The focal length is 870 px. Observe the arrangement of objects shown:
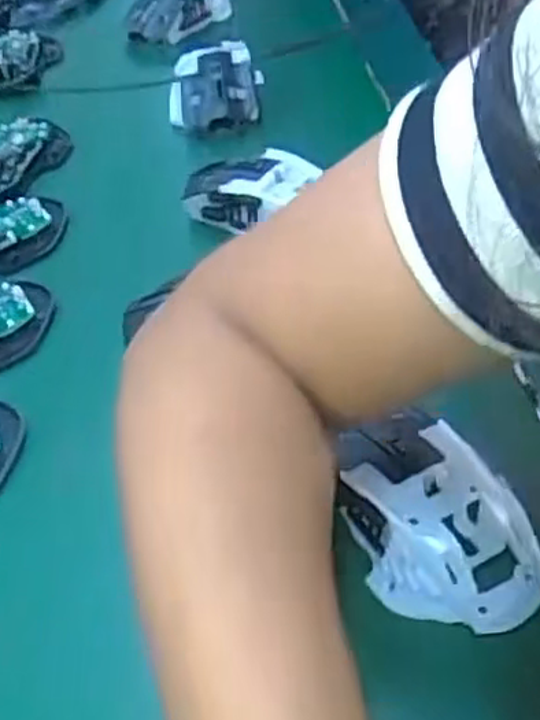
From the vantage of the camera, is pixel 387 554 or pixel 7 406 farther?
pixel 7 406

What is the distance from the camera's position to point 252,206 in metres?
0.513

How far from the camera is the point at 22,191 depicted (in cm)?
58.2

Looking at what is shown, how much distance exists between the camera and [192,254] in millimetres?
592

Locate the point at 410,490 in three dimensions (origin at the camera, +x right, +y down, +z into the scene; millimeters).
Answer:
(55, 51, 348)

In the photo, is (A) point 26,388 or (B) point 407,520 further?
(A) point 26,388

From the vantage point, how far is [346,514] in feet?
1.210

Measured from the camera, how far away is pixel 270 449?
0.263 metres

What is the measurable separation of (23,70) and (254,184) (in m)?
0.311

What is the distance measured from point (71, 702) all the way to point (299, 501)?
0.145 m

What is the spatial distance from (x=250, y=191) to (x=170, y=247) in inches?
3.88

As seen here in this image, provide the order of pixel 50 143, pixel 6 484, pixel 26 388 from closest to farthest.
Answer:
pixel 6 484, pixel 26 388, pixel 50 143

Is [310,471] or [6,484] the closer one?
[310,471]

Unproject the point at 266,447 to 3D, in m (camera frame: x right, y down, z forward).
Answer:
(-0.001, 0.026, 0.264)

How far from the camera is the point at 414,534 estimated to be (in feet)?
1.096

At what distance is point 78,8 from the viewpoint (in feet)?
2.669

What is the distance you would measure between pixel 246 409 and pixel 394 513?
96mm

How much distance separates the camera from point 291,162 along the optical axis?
1.730 ft

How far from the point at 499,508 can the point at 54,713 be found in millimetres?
187

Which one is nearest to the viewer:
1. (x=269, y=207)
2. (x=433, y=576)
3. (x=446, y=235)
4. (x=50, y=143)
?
(x=446, y=235)

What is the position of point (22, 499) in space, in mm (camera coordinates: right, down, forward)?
(-114, 64, 400)

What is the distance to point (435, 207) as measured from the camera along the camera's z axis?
239mm

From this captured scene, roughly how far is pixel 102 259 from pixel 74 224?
0.135ft
